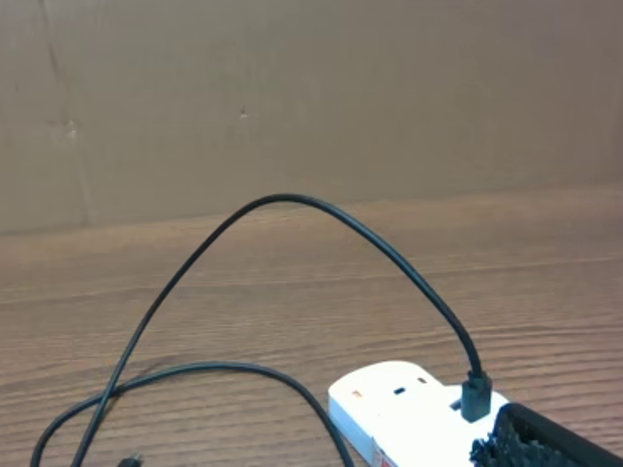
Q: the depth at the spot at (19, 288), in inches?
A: 19.2 inches
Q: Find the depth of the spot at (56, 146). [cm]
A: 57.7 centimeters
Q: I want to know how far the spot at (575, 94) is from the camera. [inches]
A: 25.1 inches
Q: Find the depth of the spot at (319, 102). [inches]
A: 23.6 inches
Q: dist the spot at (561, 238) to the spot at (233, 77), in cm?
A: 36.2 centimeters
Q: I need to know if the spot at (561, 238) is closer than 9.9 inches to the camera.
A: nope
